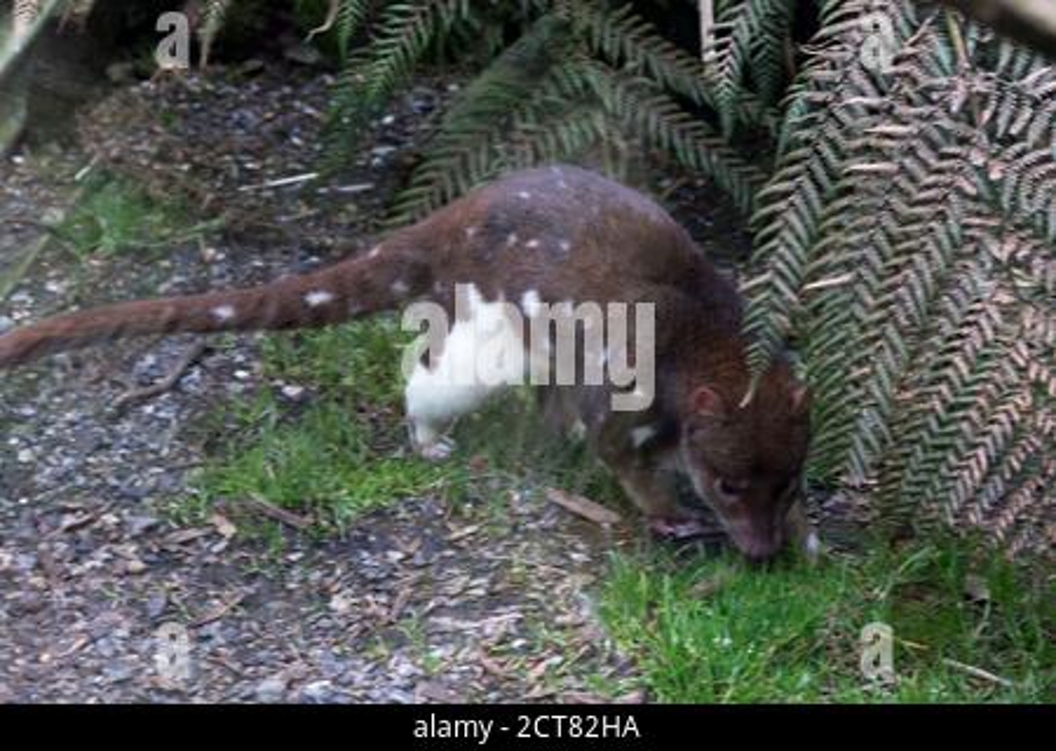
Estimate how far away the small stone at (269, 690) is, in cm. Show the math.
Opposite edges: (254, 689), (287, 689)
Physical size ≈ 5.9 cm
Size in pixels = 287 − 254 = 33 px
Focal length ≈ 1960 px
Depth = focal length × physical size ÷ size in pixels = 1960 × 5.9 ÷ 33 = 350.4 cm
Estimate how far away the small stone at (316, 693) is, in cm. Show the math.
Opposite edges: (301, 692), (332, 692)
Physical size ≈ 5.6 cm
Size in pixels = 332 − 301 = 31 px
Depth = focal length × physical size ÷ size in pixels = 1960 × 5.6 ÷ 31 = 354.1 cm
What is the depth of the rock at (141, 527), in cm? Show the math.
Opposite edges: (127, 527), (159, 522)
Physical size ≈ 6.6 cm
Size in pixels = √((159 − 127)² + (527 − 522)²) = 32 px
Depth = focal length × physical size ÷ size in pixels = 1960 × 6.6 ÷ 32 = 404.2 cm
